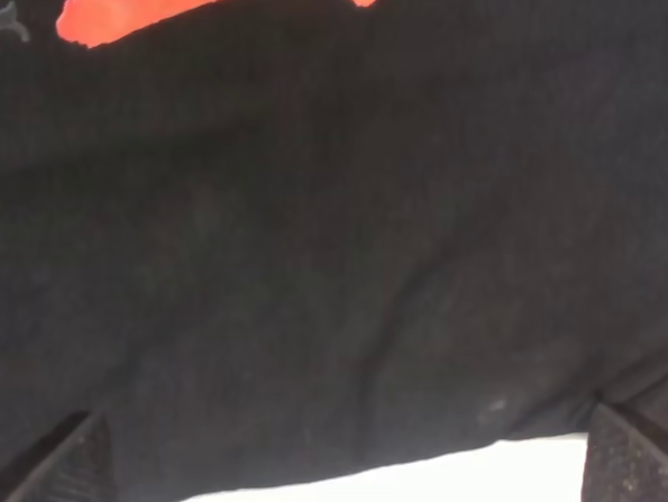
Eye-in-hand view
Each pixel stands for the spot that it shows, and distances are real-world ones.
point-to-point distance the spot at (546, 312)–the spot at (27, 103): 13.9 cm
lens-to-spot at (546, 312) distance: 18.1 cm
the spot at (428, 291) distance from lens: 17.8 cm
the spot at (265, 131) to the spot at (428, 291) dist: 5.8 cm
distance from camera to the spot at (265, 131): 16.9 cm
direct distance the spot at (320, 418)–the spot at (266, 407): 1.5 cm
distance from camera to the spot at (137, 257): 17.3 cm
